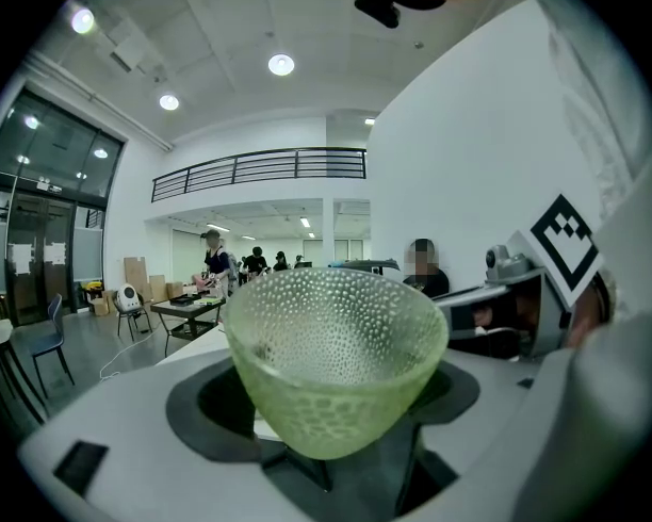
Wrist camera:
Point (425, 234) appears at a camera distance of 1.35 m.
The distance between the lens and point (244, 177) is 3.33 m.
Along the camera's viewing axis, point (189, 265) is 5.02 m out.
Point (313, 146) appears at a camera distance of 3.41 m.
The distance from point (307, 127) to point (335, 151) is 1.16 m.
